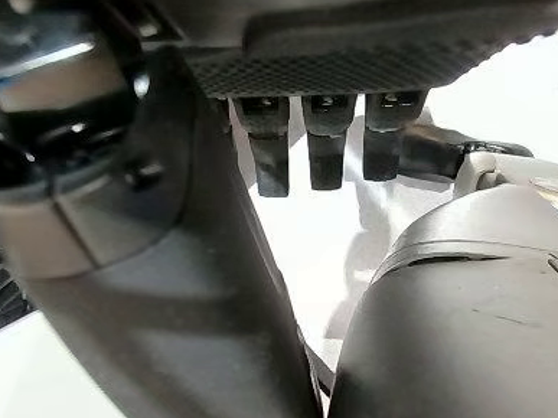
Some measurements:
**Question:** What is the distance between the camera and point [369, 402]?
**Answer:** about 6.8 centimetres

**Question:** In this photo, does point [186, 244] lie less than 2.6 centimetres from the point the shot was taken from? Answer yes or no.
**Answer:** no

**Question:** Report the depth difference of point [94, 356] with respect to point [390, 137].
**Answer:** about -10.8 centimetres

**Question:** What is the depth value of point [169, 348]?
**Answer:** about 6.0 centimetres

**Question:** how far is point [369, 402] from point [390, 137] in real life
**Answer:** about 11.8 centimetres

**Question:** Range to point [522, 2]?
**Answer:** about 5.7 centimetres

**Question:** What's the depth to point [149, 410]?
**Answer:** about 6.6 centimetres

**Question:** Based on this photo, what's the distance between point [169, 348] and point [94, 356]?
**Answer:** about 1.1 centimetres

